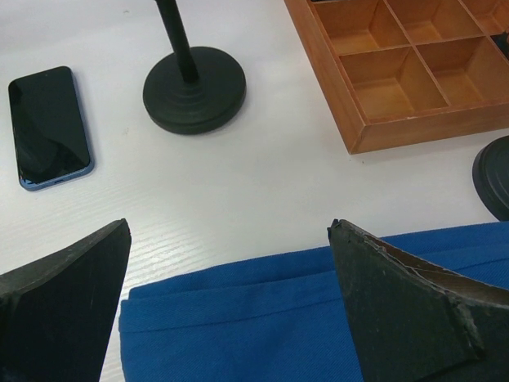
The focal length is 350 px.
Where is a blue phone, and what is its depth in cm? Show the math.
Location: (51, 141)
Opposite edges: (14, 136), (82, 120)
Span in the image = √((82 − 14)² + (136 − 120)²) = 70 px
Physical span ≈ 7.0 cm
Distance from the camera = focal length × physical span ÷ span in the image = 350 × 7.0 ÷ 70 = 35.0 cm
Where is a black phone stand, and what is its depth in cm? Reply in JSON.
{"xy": [195, 79], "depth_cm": 37.4}
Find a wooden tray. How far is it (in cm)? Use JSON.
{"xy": [421, 83], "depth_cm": 36.0}
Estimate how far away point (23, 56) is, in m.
0.42
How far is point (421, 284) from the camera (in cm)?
8.0
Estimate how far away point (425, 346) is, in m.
0.08
